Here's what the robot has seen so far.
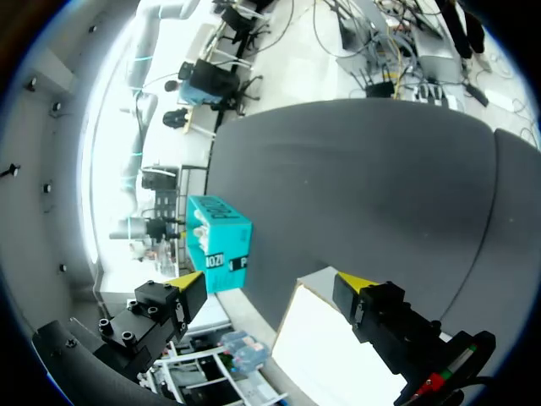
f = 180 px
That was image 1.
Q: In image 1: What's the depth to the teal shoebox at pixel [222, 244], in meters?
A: 0.56 metres.
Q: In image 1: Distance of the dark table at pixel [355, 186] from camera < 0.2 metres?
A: No.
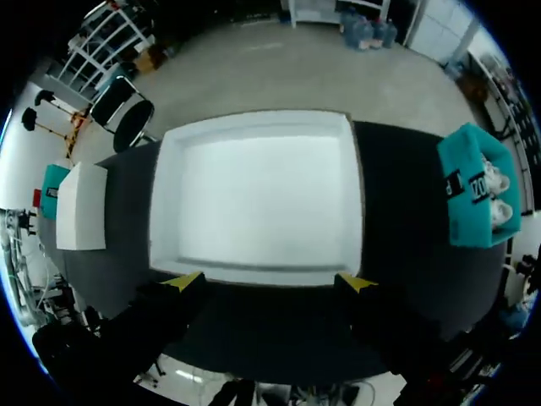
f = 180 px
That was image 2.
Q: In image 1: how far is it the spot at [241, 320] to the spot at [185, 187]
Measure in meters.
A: 2.48 metres.
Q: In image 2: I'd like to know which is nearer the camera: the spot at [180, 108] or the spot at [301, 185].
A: The spot at [301, 185].
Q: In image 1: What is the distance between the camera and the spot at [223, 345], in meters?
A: 1.97 metres.
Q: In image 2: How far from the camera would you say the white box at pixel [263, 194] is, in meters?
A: 0.37 metres.
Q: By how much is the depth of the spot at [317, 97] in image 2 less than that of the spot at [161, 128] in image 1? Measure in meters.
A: 1.26 metres.
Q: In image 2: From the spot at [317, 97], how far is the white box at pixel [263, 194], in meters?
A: 1.27 metres.
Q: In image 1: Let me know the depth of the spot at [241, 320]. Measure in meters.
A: 2.35 metres.
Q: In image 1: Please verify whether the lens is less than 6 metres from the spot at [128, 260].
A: Yes.
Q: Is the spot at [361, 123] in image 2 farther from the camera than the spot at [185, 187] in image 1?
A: No.
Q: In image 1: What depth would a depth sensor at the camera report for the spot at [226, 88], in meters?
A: 1.84 metres.
